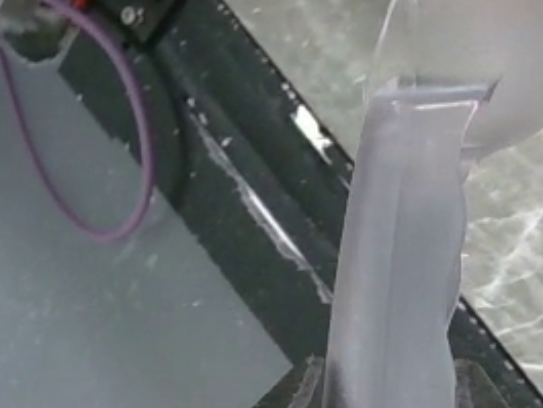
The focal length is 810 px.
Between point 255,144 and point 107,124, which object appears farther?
point 107,124

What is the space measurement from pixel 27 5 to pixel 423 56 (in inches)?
18.87

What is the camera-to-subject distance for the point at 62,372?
0.63 m

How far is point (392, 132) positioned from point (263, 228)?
0.34m

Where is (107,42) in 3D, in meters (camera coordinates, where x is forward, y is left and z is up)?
(0.535, 0.099, 0.099)

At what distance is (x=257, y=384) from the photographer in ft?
1.70

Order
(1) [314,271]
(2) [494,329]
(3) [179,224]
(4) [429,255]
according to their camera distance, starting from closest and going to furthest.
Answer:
(4) [429,255], (2) [494,329], (1) [314,271], (3) [179,224]

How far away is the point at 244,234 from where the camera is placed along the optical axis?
50.9 centimetres

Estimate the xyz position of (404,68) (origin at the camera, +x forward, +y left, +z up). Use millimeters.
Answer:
(164, -27, 27)

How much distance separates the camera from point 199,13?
0.51 metres

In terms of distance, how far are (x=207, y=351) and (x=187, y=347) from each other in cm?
1.8

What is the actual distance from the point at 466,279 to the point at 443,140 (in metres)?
0.29

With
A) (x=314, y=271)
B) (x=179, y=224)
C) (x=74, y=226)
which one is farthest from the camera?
(x=74, y=226)

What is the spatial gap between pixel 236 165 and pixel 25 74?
0.620 ft

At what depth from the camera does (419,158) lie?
0.15 metres

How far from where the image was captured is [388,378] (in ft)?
0.45

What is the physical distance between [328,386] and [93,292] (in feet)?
1.57

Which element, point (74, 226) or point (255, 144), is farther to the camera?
point (74, 226)

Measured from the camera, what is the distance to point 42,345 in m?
0.64

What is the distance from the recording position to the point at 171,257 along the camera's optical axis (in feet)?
1.80

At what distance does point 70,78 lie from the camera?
0.58m

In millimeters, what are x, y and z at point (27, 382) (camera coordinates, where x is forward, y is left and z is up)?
(655, 186, -139)
